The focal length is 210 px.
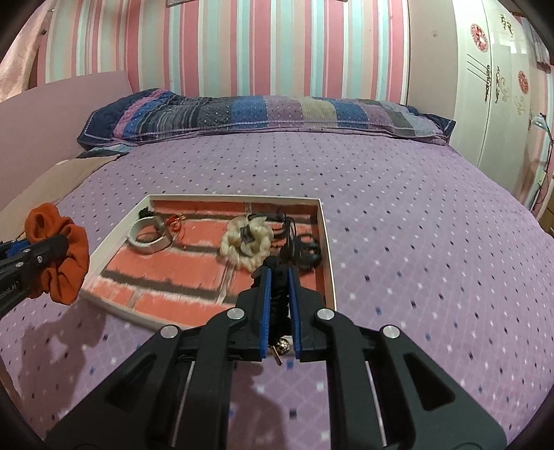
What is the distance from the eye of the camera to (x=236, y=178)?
48.8 cm

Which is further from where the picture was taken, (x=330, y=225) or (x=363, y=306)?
(x=330, y=225)

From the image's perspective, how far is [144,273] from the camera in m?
0.253

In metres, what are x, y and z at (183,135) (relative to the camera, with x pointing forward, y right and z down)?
(0.875, -0.433, -0.393)

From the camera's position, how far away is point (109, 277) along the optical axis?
0.239 m

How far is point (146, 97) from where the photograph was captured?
107.4 cm

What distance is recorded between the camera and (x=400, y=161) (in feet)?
2.112

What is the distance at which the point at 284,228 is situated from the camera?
0.327 m

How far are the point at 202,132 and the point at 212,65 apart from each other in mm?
817

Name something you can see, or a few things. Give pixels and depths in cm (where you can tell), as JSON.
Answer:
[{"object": "white wardrobe", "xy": [498, 86]}, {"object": "long patchwork pillow", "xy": [263, 116], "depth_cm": 88.5}]

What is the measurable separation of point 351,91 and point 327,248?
158.3cm

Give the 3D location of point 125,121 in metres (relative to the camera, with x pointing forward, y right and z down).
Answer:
(0.886, -0.845, -0.556)

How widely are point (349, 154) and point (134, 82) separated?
1.767 m

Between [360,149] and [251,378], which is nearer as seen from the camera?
[251,378]

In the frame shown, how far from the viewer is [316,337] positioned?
0.064 m

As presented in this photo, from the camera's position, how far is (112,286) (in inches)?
8.92

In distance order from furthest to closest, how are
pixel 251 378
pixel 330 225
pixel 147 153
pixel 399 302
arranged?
pixel 147 153, pixel 330 225, pixel 399 302, pixel 251 378

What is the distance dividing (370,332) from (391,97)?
1886mm
